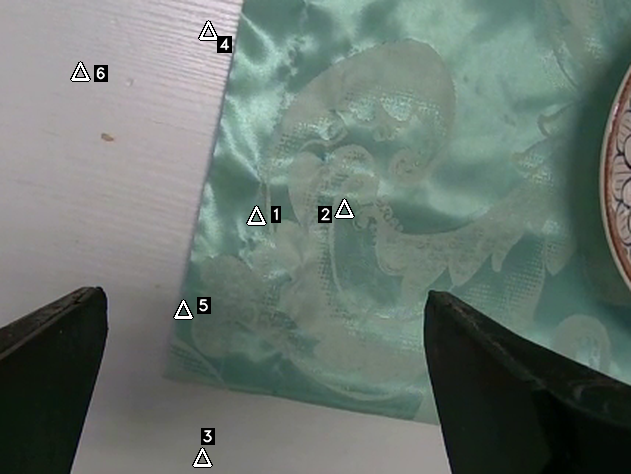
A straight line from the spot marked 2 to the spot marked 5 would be 0.100 m long.
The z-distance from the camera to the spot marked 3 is 0.316 m.
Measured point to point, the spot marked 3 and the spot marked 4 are 0.226 m apart.
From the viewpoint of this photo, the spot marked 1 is 0.297 m away.
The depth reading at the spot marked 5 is 0.298 m.
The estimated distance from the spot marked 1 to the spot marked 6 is 0.112 m.
